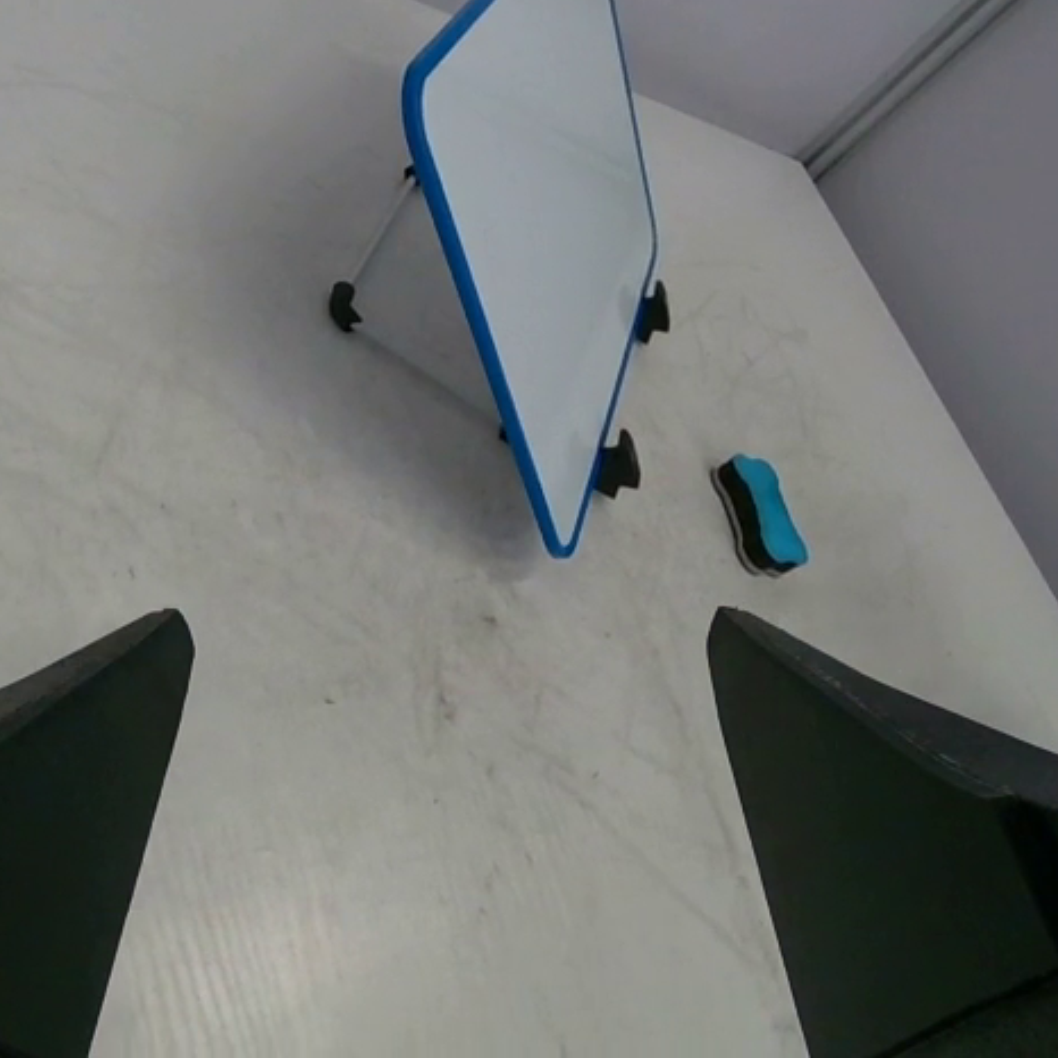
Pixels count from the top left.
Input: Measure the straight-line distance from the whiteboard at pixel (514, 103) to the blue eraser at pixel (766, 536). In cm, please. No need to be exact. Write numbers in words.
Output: Twenty-eight centimetres
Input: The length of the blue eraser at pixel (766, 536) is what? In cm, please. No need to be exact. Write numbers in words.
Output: Seven centimetres
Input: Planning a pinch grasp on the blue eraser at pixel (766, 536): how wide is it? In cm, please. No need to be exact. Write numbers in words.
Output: Three centimetres
